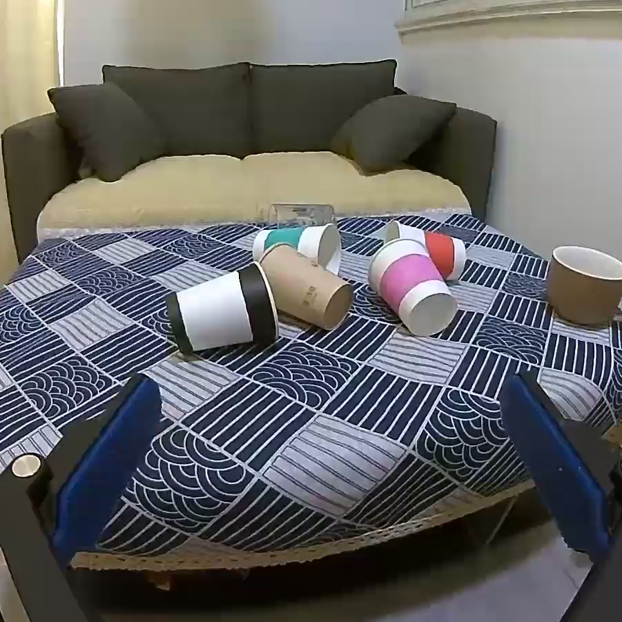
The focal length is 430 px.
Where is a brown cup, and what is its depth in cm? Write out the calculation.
Location: (308, 291)
Edges: (286, 315), (318, 264)
Size in the image = sqrt((318 - 286)**2 + (315 - 264)**2) = 60 px
True size ~ 5.9 cm
Depth = focal length * true size / size in the image = 430 * 5.9 / 60 = 42.3 cm
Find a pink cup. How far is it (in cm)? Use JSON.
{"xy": [411, 291], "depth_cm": 40.2}
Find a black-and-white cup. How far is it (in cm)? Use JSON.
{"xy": [221, 317], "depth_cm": 35.4}
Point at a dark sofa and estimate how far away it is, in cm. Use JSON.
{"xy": [249, 143], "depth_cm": 144.1}
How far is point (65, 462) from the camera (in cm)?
6.8
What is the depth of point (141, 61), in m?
1.368
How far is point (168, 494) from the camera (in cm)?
23.4
